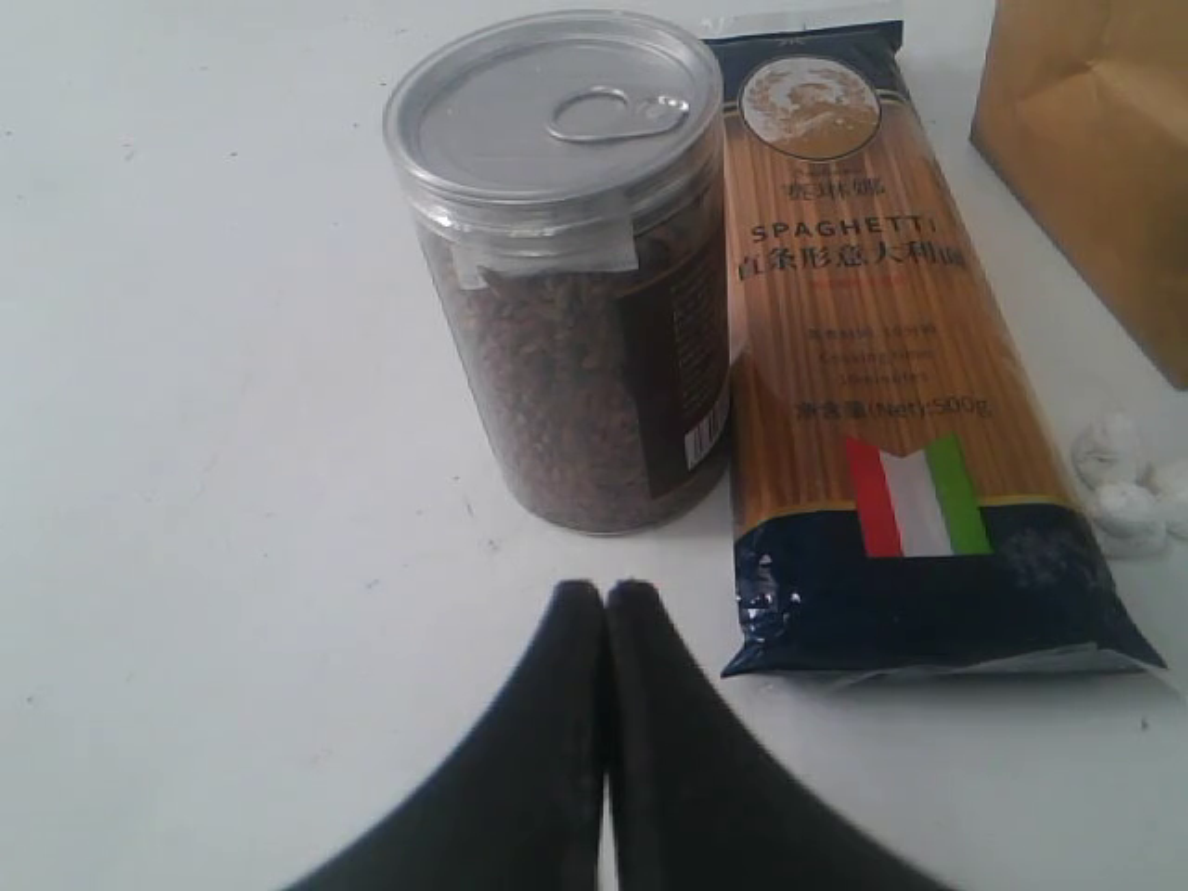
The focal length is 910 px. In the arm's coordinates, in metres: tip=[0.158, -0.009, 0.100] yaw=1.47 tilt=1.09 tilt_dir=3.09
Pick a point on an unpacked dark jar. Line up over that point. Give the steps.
Unpacked dark jar: pixel (565, 279)
Where the gripper would land: (642, 886)
Gap right in the picture ~ -0.008 m
Gap up in the picture ~ 0.090 m
Picture right, in the arm's axes = (cos(yaw), sin(yaw)) = (cos(1.47), sin(1.47)) = (0.101, 0.995)
Picture up, in the arm's axes = (-sin(yaw), cos(yaw)) = (-0.995, 0.101)
Move = gap right * picture right + gap up * picture up = -0.008 * (0.101, 0.995) + 0.090 * (-0.995, 0.101) = (-0.090, 0.001) m
Goal = tip + move = (0.158, -0.009) + (-0.090, 0.001) = (0.068, -0.008) m
Distance to move = sqrt((-0.090)**2 + 0.001**2) = 0.090 m
Lined up before the move (within 0.02 m)? 0.090 >= 0.02, so no
